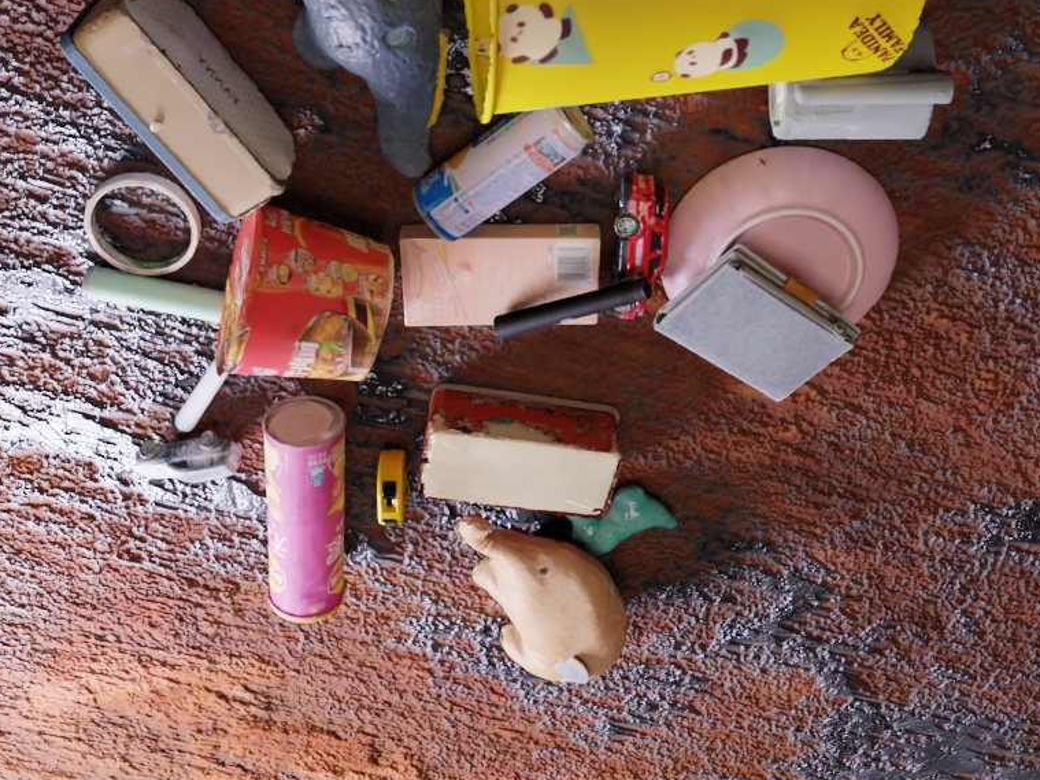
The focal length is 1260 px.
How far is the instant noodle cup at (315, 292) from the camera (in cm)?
95.3
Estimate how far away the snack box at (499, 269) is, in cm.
100.4
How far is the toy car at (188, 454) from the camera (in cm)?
108.7
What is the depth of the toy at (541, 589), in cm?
116.7
